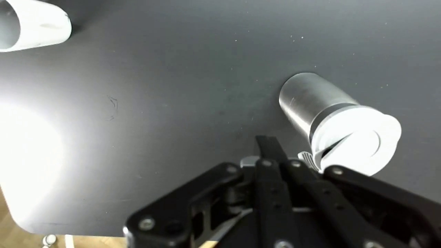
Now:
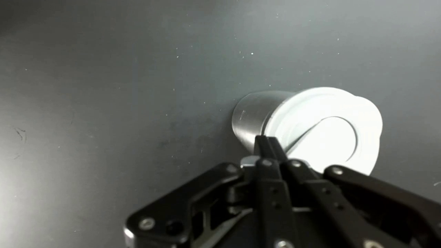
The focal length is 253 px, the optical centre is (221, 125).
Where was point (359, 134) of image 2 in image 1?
[382, 139]
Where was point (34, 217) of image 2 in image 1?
[126, 161]
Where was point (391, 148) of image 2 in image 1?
[420, 123]
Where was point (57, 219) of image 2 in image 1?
[143, 164]
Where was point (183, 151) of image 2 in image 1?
[237, 118]
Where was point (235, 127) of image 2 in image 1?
[281, 102]
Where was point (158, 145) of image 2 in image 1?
[217, 114]
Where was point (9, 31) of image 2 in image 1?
[99, 18]
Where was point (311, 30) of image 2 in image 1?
[360, 14]
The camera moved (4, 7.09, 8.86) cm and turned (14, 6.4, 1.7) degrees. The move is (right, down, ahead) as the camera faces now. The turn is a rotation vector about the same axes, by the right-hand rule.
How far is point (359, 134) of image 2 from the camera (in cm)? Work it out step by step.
Same point in image 1: (382, 139)
Lens distortion: small
Without the rotation = (382, 139) rotated by (-14, -6.4, -1.7) degrees = (351, 196)
Parallax in y = 196 - 134 = 62 px
Pixels from centre = 196 - 125 = 71 px
Depth = (focal length · move down - pixels from centre · move ahead) / parallax = (253 · 7.09 - 71 · 8.86) / 62 = (1793.77 - 629.06) / 62 = 1164.71 / 62 = 18.8 cm
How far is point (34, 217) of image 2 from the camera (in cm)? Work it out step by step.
Same point in image 1: (126, 161)
Lens distortion: small
Without the rotation = (126, 161) rotated by (-14, -6.4, -1.7) degrees = (86, 235)
Parallax in x = 86 - 34 = 52 px
Pixels from centre = 86 - 221 = -135 px
Depth = (focal length · move right - pixels from centre · move ahead) / parallax = (253 · 4 - (-135) · 8.86) / 52 = (1012 - (-1196.1)) / 52 = 2208.1 / 52 = 42.5 cm
